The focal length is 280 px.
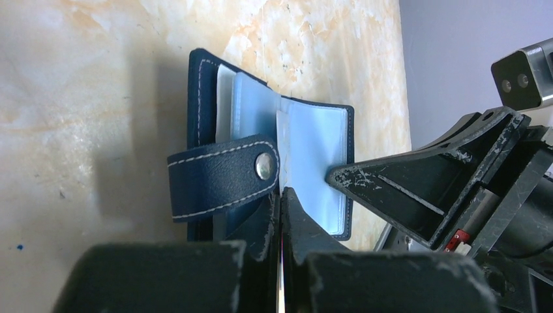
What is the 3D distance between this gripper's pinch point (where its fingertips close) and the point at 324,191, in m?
0.061

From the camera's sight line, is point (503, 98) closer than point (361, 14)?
Yes

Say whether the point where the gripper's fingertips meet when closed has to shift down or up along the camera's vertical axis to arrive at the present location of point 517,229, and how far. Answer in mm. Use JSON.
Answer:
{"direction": "down", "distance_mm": 26}

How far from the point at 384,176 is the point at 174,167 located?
0.478ft

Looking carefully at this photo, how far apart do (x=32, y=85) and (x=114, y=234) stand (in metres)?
0.054

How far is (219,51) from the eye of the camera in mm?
140

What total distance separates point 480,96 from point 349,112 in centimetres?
39.5

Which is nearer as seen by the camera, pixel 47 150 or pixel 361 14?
pixel 47 150

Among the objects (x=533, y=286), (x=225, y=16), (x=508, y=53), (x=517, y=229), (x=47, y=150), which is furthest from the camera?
(x=508, y=53)

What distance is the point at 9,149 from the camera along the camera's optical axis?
0.254 ft

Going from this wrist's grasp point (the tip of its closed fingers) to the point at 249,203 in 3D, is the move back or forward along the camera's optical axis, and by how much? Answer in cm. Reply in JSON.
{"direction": "back", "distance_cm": 3.6}

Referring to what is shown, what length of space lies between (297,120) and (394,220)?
3.69 inches

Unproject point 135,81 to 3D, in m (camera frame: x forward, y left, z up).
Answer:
(0.106, 0.055, 0.029)

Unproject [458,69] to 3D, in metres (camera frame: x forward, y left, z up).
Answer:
(0.475, -0.301, 0.148)

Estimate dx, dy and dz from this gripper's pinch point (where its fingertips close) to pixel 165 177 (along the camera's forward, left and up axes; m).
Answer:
(-0.033, 0.048, 0.011)

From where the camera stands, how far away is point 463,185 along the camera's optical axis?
0.582 feet

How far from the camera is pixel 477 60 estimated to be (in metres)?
0.456

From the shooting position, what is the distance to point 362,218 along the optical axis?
0.990 feet

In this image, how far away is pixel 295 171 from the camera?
7.26 inches

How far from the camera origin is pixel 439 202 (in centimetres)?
18.3

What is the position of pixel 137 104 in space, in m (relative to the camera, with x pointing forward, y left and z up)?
(0.107, 0.055, 0.020)

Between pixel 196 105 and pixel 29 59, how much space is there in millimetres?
49

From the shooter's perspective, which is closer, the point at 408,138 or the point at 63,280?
the point at 63,280

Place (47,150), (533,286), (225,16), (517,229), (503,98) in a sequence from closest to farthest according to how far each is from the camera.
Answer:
(47,150) → (225,16) → (517,229) → (503,98) → (533,286)

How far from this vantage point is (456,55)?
18.44 inches

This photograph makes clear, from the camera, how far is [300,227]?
0.089m

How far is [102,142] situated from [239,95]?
51 mm
